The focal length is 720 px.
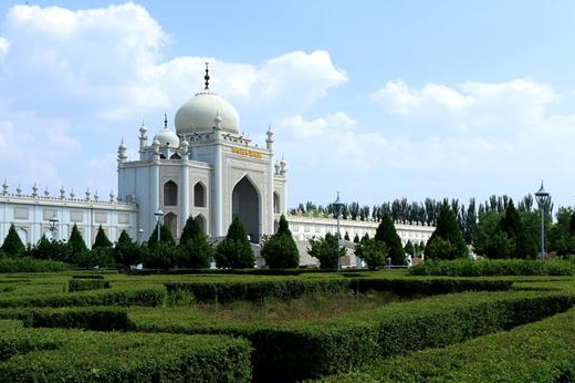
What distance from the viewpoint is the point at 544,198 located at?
21.9 meters

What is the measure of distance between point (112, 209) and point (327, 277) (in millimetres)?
33945

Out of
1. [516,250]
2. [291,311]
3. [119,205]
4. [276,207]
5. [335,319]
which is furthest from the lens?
[276,207]

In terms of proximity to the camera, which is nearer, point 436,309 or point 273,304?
point 436,309

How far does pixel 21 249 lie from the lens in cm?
3790

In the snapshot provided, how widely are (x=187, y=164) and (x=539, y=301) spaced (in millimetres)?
42348

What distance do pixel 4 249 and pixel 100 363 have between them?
35318mm

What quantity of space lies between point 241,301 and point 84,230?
34.2m

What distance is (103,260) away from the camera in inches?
1356

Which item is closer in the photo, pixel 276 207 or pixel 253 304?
pixel 253 304

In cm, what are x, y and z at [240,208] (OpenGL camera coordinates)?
(-395, -144, -6015)

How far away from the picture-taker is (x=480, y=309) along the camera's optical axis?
33.8 ft

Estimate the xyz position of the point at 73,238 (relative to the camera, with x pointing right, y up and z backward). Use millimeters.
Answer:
(-12187, -2677, -40521)

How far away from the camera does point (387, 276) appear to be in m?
18.8

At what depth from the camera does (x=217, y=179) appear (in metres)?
53.9

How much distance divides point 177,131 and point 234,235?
24264mm

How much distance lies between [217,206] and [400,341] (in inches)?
1792

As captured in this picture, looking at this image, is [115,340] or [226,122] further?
[226,122]

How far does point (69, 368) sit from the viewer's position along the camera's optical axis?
505cm

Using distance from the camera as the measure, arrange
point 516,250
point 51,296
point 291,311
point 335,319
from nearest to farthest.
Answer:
point 335,319 → point 51,296 → point 291,311 → point 516,250

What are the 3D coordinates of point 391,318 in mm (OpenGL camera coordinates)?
(1232, -1495, -8488)

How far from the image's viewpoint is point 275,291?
54.4 feet

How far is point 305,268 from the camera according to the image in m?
32.5
